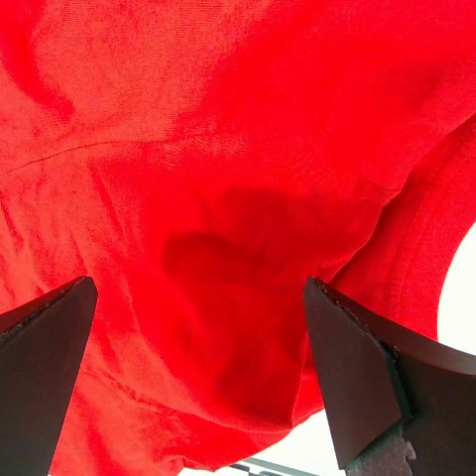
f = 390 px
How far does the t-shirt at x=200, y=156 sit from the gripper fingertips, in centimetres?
5.5 centimetres
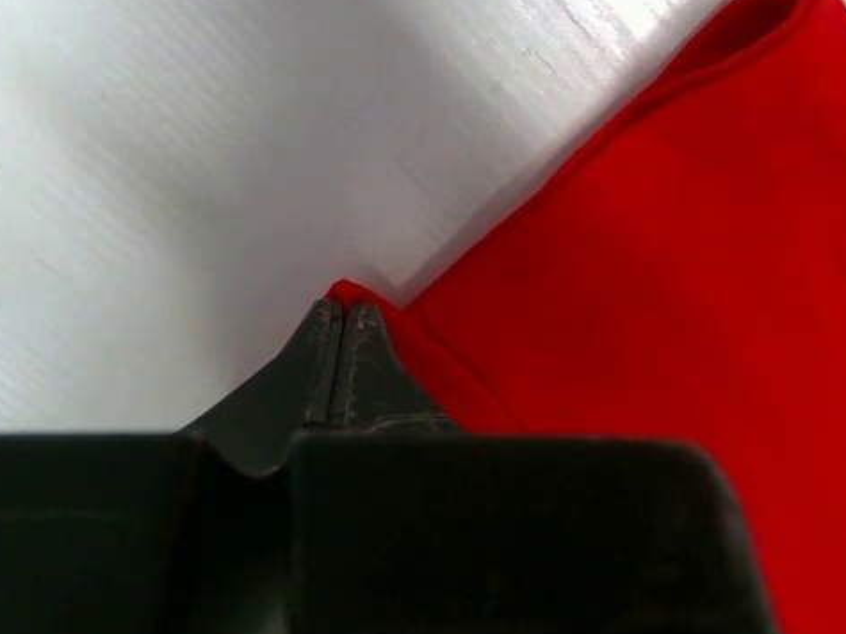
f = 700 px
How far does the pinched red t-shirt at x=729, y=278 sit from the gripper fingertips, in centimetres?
8.8 centimetres
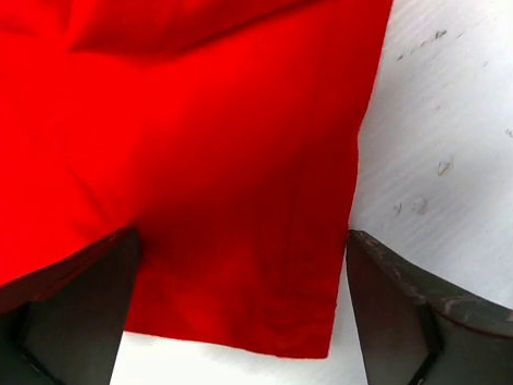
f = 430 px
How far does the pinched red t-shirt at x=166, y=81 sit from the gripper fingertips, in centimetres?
5.8 centimetres
